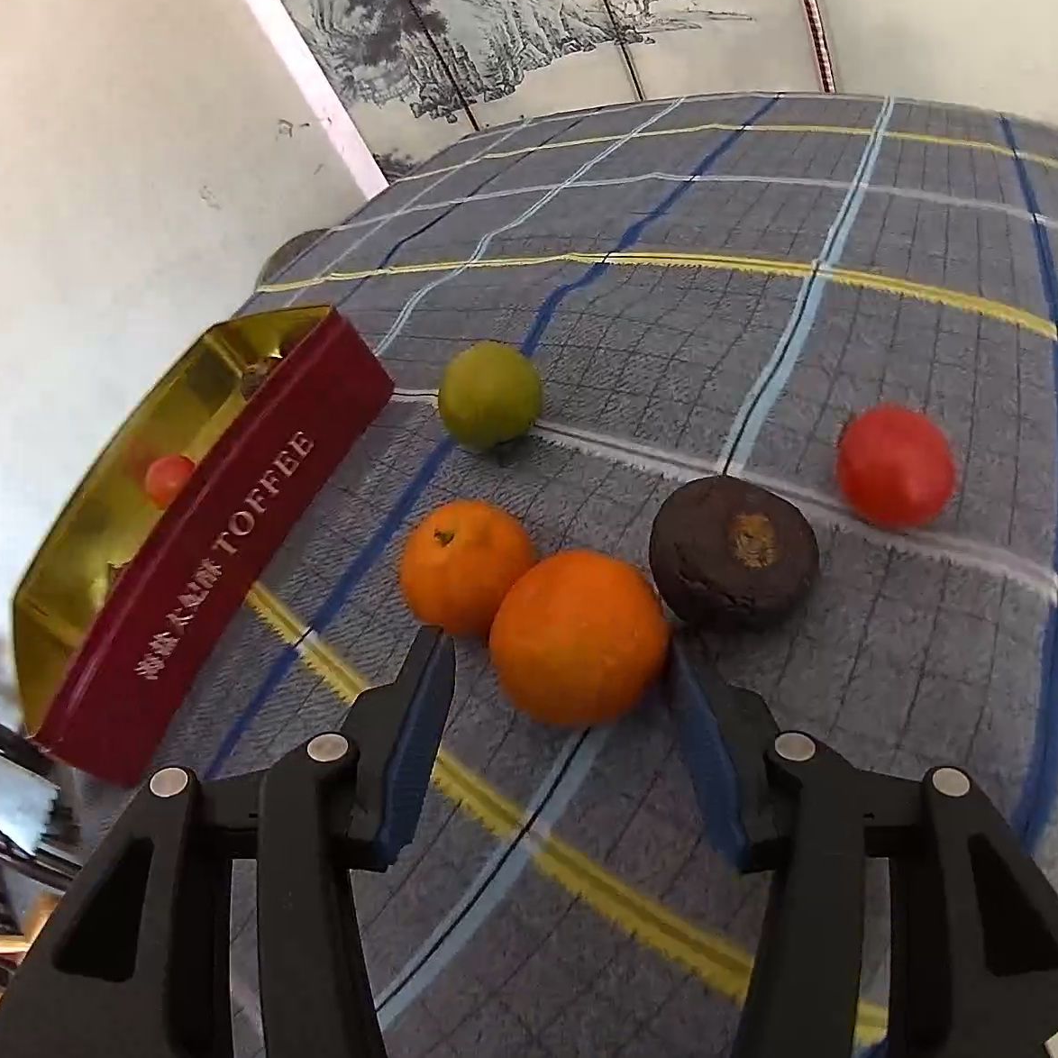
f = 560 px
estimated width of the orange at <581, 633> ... 1.4 in
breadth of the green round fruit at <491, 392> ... 1.4 in
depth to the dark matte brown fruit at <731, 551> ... 4.4 in
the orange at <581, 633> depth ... 4.0 in
